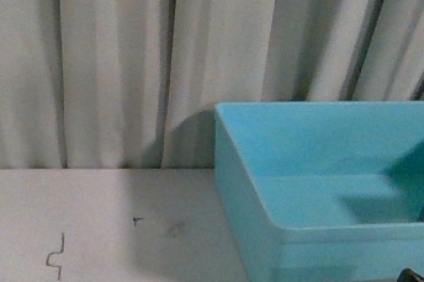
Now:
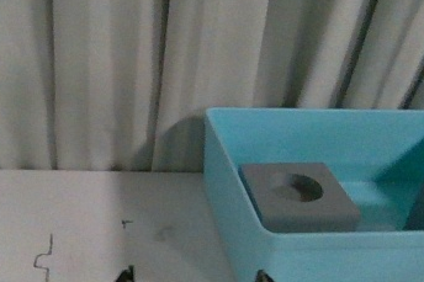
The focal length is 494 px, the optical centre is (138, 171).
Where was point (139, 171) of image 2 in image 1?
[149, 168]
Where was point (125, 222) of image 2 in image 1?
[136, 219]
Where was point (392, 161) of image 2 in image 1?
[404, 153]
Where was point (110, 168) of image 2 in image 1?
[120, 165]
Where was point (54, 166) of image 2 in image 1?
[65, 165]
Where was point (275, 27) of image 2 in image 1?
[283, 21]
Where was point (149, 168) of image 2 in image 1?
[159, 164]
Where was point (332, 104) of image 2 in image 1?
[342, 96]
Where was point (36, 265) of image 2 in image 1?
[48, 263]
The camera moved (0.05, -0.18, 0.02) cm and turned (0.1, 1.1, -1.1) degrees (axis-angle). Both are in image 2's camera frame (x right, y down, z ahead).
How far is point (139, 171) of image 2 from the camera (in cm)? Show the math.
In image 1: (149, 168)
Lens distortion: small
With the camera's turn undone = (149, 168) rotated by (-0.1, -1.1, 1.1) degrees = (140, 169)
Shift in y = 169 - 171 = -2 px, too small to triangulate
Estimated depth ~ 63.5 cm
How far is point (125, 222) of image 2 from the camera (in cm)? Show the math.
In image 1: (136, 219)
Lens distortion: small
With the camera's turn undone = (136, 219) rotated by (-0.1, -1.1, 1.1) degrees = (126, 220)
Shift in y = 220 - 222 = -2 px, too small to triangulate
Estimated depth ~ 54.5 cm
